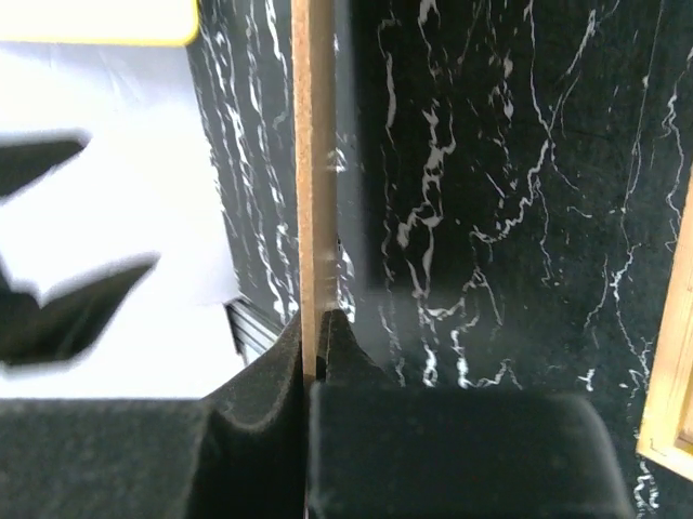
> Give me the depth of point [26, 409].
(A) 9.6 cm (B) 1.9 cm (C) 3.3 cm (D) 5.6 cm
C
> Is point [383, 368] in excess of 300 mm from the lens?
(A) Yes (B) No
A
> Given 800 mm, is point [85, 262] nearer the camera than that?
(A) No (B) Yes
B
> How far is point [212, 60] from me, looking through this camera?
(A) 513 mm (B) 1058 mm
A
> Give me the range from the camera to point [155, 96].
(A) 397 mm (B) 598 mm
B
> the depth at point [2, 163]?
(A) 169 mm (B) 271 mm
B
